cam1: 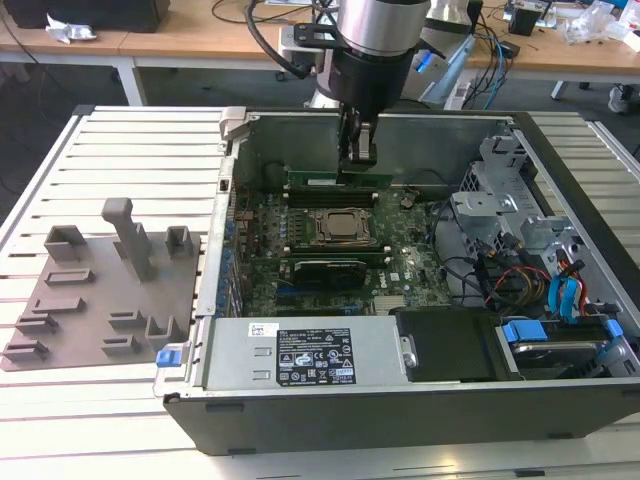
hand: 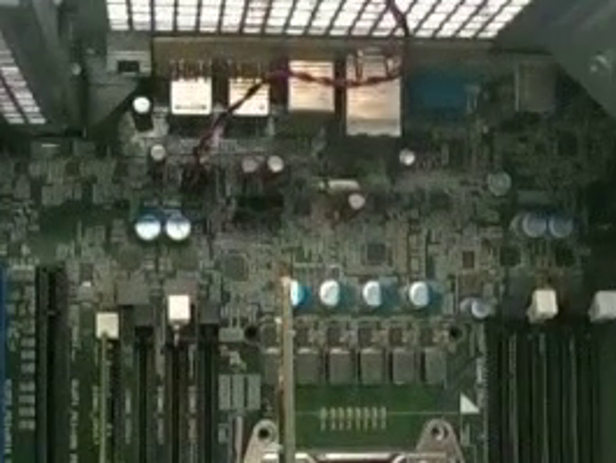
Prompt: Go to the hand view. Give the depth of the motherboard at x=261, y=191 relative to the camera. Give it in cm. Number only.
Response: 29.9

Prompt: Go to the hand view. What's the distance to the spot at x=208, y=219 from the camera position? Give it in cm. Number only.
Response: 29.7

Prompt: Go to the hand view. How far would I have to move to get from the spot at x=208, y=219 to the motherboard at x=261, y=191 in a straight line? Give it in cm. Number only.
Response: 1.9

